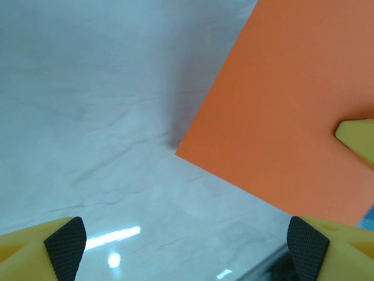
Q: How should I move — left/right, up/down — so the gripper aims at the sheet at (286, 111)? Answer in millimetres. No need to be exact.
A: Right by 85mm and up by 11mm
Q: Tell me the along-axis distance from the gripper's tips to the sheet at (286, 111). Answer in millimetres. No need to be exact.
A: 114mm
